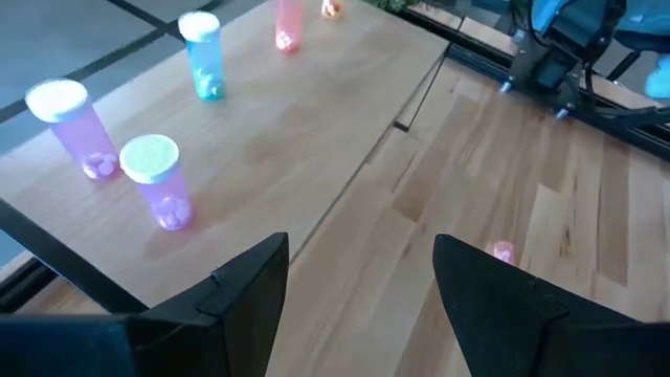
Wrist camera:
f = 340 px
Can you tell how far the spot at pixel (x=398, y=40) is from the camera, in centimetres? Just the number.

37.2

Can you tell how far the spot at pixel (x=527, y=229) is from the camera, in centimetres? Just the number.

44.2

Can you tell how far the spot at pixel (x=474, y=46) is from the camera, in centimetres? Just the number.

64.8

